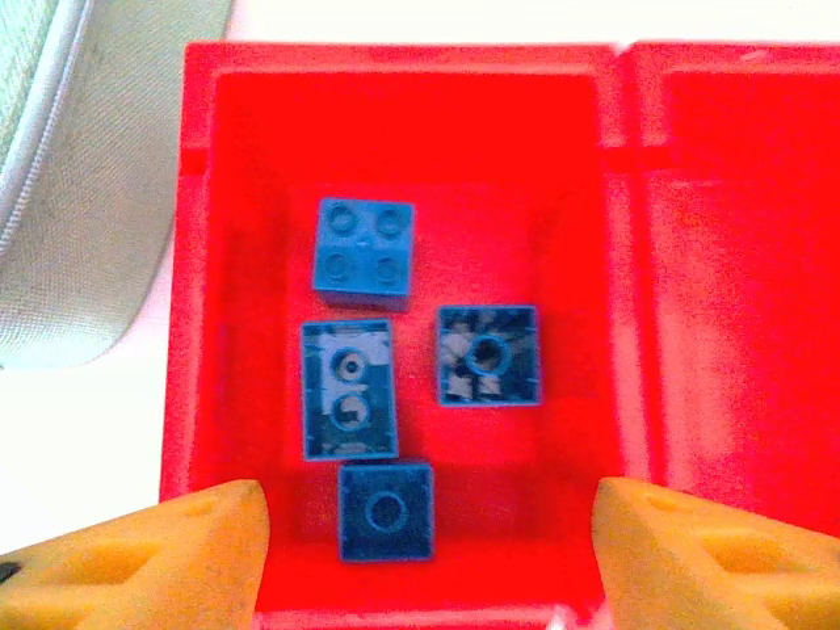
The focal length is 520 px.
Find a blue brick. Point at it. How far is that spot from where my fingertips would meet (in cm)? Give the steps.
Where the fingertips would meet: pixel (429, 506), depth ≈ 9.4 cm
Blue brick: pixel (488, 344), depth ≈ 17.0 cm
Ahead = object depth - fingertip depth = 17.0 - 9.4 = 7.6 cm
Right of the fingertips ≈ 2.1 cm
Down from the fingertips ≈ -2.5 cm
Distance = sqrt(ahead^2 + right^2 + down^2) = sqrt(7.6^2 + 2.1^2 + (-2.5)^2) = 8.3 cm
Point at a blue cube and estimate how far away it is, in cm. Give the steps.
Location: (365, 236)
Opposite edges: (359, 305), (367, 200)
Apparent size = sqrt((367 - 359)^2 + (305 - 200)^2) = 105 px
Physical size ≈ 3.6 cm
Depth = focal length * physical size / apparent size = 520 * 3.6 / 105 = 17.8 cm
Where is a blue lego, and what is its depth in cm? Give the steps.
Location: (386, 499)
Opposite edges: (385, 465), (385, 559)
Apparent size = 559 - 465 = 94 px
Physical size ≈ 3.1 cm
Depth = focal length * physical size / apparent size = 520 * 3.1 / 94 = 17.1 cm
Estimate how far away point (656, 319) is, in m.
0.13
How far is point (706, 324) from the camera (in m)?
0.21
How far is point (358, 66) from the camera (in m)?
0.14
